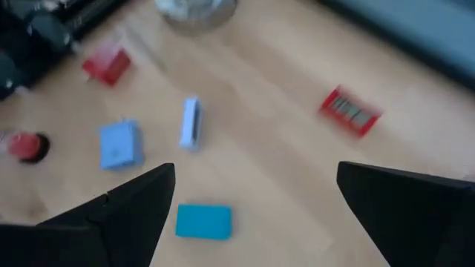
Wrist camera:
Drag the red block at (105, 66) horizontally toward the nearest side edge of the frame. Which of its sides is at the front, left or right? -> Left
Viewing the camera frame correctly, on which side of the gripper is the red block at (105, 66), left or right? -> Left
